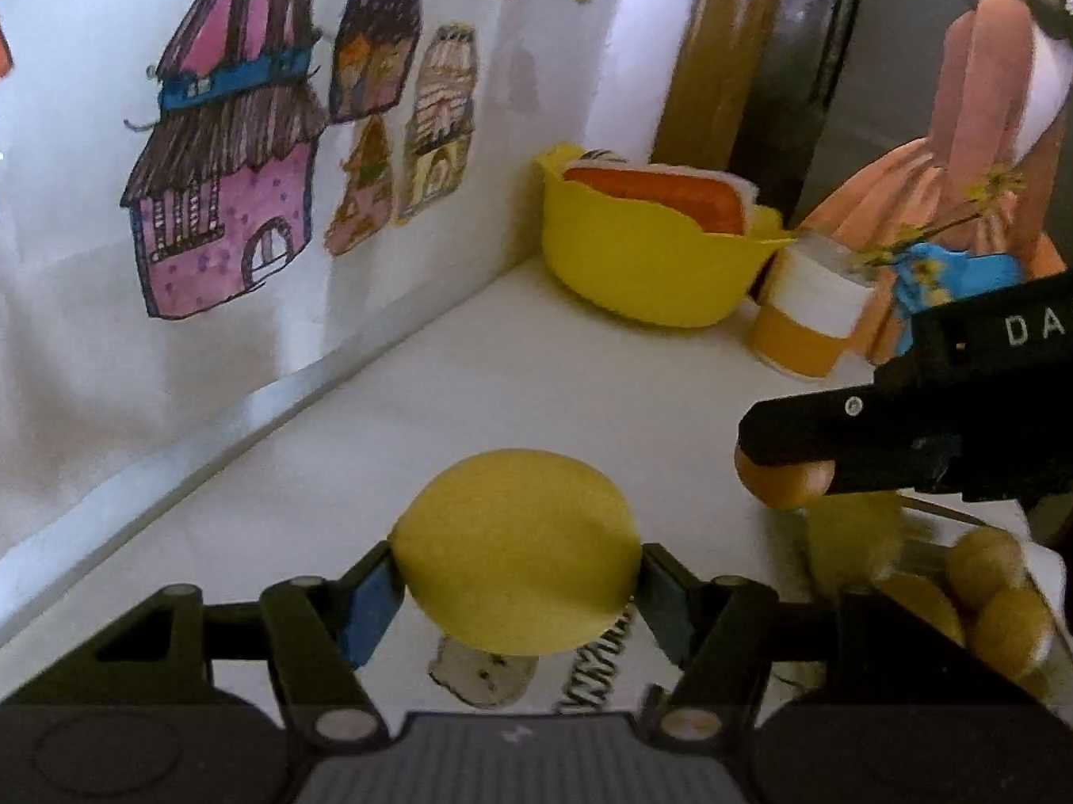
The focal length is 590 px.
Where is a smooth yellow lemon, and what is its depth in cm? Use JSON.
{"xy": [513, 551], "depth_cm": 12.5}
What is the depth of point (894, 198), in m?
0.660
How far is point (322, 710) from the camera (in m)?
0.060
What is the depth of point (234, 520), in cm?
20.6
